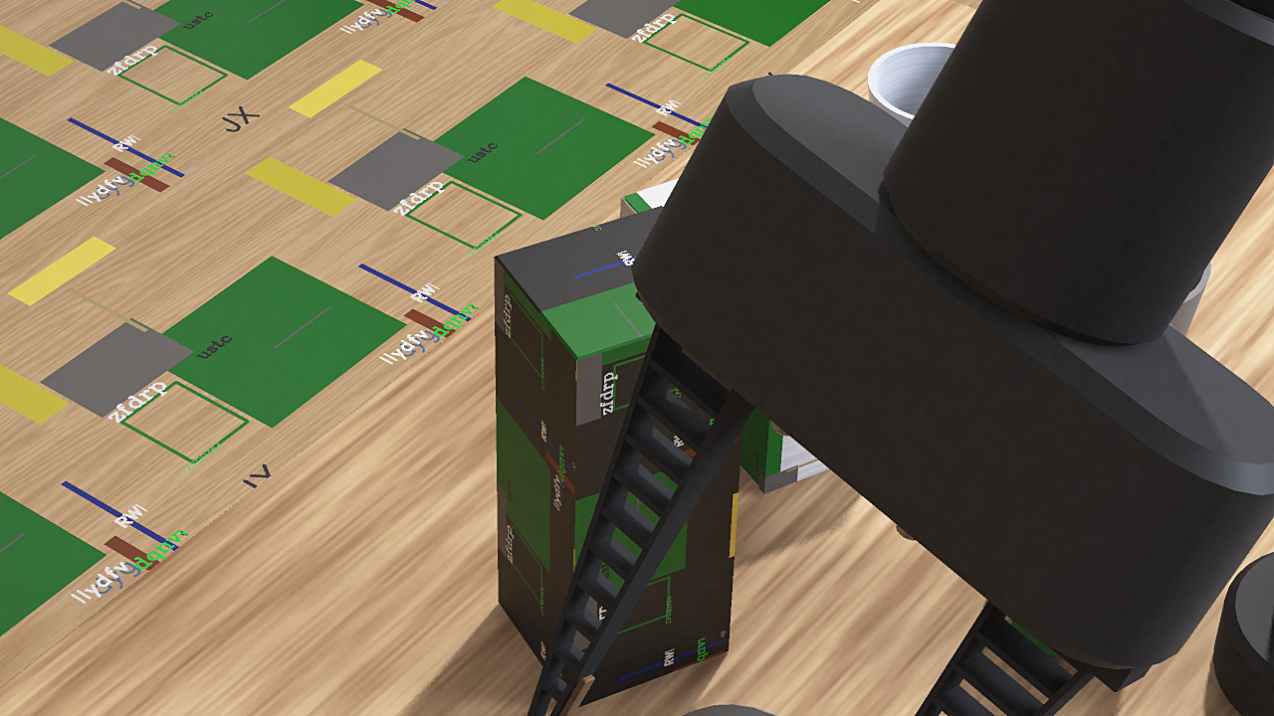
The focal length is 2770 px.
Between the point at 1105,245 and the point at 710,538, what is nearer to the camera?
the point at 1105,245

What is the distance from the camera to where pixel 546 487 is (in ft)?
3.443

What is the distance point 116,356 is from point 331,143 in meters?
0.355

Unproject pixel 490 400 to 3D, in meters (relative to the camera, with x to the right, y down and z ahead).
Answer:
(-0.066, 0.019, 1.242)

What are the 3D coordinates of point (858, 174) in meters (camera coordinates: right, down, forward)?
(0.044, -0.036, 0.545)

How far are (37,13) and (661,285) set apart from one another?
2317 mm

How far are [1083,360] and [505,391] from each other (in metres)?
0.558

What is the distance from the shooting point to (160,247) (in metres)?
2.487

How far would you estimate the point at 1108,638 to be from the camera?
525 mm

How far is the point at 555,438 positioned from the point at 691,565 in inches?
3.61

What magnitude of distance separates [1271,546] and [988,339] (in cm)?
69.3

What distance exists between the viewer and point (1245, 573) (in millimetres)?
1118

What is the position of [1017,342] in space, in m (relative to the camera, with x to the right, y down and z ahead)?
(0.072, -0.003, 0.521)

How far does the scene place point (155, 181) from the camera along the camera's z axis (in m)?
2.563

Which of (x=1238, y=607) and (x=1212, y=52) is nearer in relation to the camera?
(x=1212, y=52)

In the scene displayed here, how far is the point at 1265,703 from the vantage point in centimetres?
108.4

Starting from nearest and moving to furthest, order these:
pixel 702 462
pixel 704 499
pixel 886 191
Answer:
pixel 886 191
pixel 702 462
pixel 704 499

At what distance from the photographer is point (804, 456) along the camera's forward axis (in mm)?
1197

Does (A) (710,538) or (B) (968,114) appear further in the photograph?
(A) (710,538)

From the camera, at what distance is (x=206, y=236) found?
2.501m

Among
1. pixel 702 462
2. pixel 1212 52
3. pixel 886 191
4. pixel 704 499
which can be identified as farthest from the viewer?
pixel 704 499

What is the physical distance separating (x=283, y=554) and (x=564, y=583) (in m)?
0.157

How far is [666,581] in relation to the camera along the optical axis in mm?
1079
